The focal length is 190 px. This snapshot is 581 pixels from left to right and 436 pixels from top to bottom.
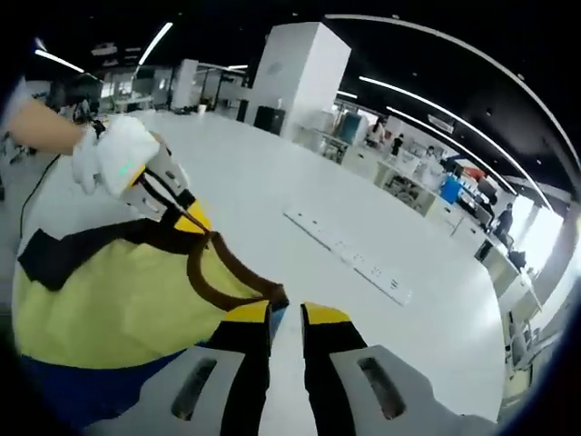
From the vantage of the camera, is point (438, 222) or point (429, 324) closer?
point (429, 324)

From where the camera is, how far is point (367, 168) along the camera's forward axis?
6.654 ft

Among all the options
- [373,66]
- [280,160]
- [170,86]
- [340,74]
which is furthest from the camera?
[170,86]

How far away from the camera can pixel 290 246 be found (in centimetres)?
31.1

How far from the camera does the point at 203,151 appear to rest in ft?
1.877

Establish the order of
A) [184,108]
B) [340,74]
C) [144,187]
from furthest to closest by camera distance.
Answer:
[340,74] > [184,108] > [144,187]

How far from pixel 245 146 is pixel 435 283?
2.556ft

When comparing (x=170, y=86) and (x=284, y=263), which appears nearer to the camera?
(x=284, y=263)

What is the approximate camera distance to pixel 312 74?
221.4 cm

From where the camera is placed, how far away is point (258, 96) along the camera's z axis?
270.2 centimetres

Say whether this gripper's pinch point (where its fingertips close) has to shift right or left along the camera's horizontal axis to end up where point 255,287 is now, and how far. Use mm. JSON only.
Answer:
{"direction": "left", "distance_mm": 47}

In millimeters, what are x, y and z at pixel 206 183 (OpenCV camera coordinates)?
(-180, -79, 404)

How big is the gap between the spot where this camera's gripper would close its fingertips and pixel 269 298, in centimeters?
8.1

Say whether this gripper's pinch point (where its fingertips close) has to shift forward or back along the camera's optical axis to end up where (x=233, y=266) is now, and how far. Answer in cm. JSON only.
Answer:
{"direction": "forward", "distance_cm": 10.1}

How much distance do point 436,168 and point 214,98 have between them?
6709 mm

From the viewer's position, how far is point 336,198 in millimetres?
527

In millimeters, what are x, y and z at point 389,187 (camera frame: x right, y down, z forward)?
(2360, -720, 3906)

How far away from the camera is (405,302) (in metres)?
0.259

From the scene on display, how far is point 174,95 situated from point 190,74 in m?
0.876

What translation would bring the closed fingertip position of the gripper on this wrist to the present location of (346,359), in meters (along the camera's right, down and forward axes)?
(0.010, -0.005, -0.075)

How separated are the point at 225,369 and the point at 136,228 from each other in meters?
0.252

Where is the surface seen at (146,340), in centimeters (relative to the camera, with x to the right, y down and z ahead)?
(-13.6, 11.8, 12.1)

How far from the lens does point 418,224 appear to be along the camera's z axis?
573mm

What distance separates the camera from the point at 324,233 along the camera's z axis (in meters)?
0.366

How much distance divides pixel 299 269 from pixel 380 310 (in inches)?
5.58

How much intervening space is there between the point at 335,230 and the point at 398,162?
6.267 ft

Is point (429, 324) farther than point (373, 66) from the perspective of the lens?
No
